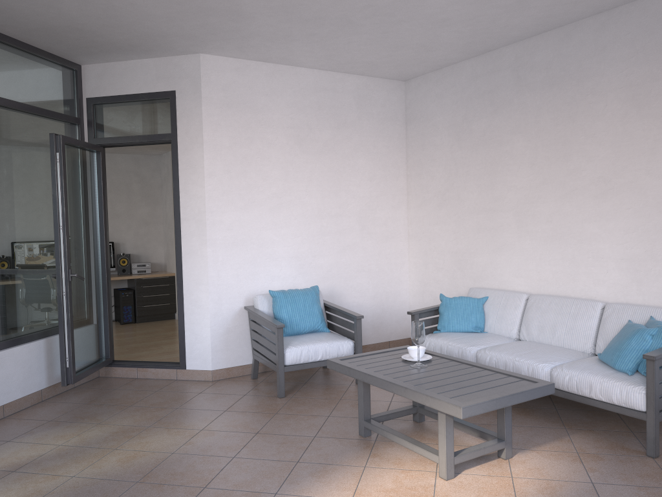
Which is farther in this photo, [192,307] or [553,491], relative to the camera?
[192,307]

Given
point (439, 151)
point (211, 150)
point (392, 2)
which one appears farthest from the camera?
point (439, 151)

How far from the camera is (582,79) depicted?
4430 millimetres

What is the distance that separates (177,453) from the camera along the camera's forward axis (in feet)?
11.6

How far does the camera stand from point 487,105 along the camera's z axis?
17.2ft

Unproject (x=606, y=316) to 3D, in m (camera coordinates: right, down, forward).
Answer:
(1.97, 0.49, 4.11)

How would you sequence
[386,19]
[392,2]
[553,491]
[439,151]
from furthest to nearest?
[439,151] → [386,19] → [392,2] → [553,491]

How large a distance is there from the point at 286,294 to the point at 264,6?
2361mm

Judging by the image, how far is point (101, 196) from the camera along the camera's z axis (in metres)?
5.25

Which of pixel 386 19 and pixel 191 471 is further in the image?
pixel 386 19

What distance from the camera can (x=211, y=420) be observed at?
4114mm

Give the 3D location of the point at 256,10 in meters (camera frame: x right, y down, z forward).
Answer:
(-0.53, -1.68, 4.04)

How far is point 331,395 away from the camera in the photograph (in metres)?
4.62

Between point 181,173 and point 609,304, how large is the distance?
3646 mm

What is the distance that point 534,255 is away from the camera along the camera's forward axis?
4.89 metres

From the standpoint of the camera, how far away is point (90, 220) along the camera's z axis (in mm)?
5100

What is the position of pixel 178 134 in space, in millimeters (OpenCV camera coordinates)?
(-1354, -1015, 5098)

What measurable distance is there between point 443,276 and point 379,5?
9.25 ft

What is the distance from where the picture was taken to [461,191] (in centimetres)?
557

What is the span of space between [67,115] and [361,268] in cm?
313

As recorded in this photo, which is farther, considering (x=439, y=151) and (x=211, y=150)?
(x=439, y=151)

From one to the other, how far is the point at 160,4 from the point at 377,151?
2.80 m

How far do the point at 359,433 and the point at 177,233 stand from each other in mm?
2496
